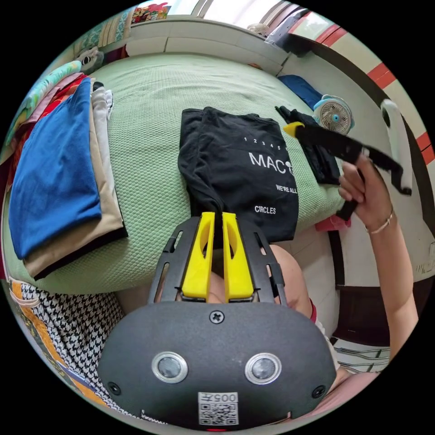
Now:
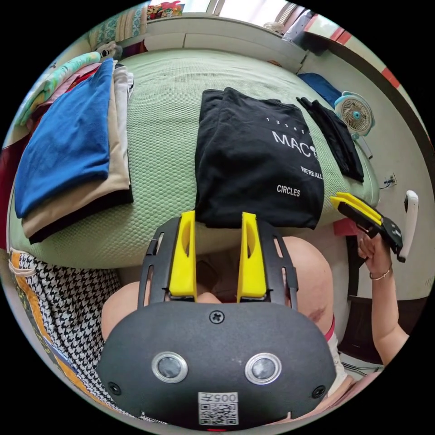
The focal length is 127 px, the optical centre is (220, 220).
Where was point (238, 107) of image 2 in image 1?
[216, 129]
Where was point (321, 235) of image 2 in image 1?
[302, 234]
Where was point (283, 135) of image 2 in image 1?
[260, 155]
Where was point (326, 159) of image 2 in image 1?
[301, 170]
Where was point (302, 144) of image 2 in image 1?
[277, 161]
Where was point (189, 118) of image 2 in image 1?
[170, 144]
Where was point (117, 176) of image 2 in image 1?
[110, 216]
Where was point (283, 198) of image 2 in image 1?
[261, 217]
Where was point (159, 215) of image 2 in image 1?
[152, 245]
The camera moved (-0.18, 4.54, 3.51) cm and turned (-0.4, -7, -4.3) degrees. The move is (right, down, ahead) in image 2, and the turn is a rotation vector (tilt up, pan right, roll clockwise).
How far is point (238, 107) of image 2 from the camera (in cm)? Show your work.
Same point in image 1: (216, 129)
Lens distortion: too large to triangulate
Depth by eye ≈ 24.6 cm
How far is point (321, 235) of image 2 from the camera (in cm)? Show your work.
Same point in image 1: (302, 234)
Lens distortion: too large to triangulate
Depth by eye ≈ 88.2 cm
